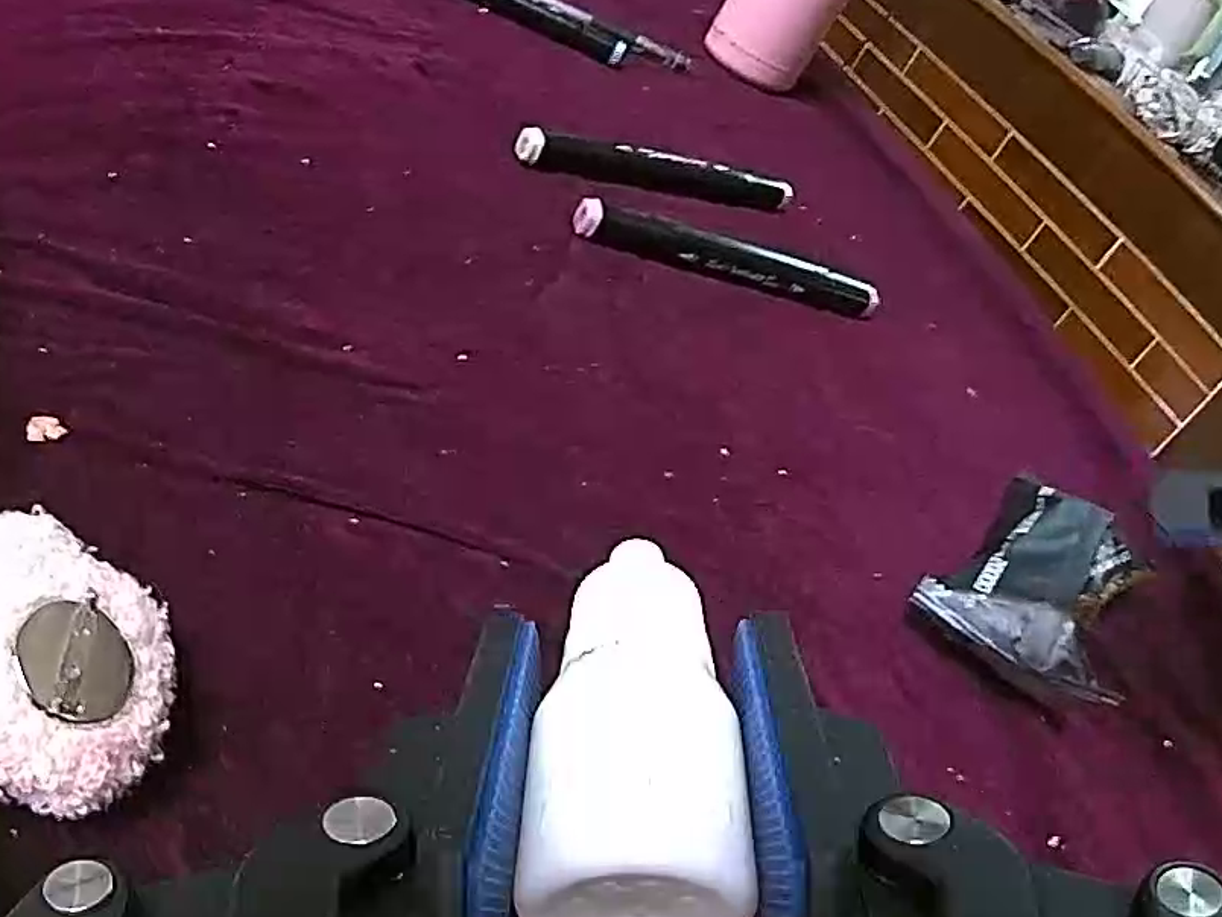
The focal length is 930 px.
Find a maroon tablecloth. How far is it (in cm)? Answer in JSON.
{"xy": [319, 321], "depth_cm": 25.5}
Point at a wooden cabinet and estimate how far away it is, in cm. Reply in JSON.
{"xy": [1076, 201], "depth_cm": 98.8}
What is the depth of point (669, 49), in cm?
52.6
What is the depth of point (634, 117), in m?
0.449
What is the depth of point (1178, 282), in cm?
90.4
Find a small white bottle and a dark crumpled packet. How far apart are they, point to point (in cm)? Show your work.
Small white bottle: pixel (636, 791), depth ≈ 8.1 cm
Dark crumpled packet: pixel (1034, 595), depth ≈ 26.6 cm
Difference across the image ≈ 12.9 cm
Depth difference = 26.6 − 8.1 = 18.5 cm
Straight-line distance = √(difference across the image² + depth difference²) = √(12.9² + 18.5²) = 22.6 cm
